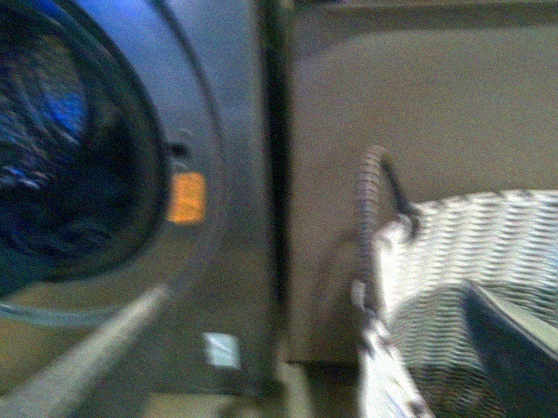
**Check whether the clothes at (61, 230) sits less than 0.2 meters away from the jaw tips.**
no

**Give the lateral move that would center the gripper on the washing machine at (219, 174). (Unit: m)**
left by 0.073 meters

